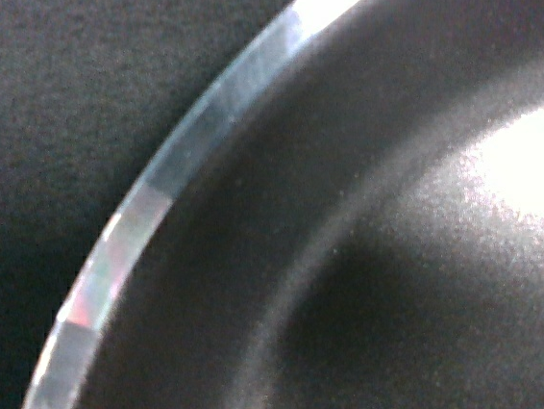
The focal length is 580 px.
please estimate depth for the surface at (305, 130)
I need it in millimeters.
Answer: 86
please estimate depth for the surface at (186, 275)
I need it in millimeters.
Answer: 85
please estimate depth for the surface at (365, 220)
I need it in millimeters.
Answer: 108
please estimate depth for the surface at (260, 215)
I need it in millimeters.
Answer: 92
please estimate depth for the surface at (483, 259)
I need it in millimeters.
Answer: 108
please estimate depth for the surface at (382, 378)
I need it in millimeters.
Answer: 110
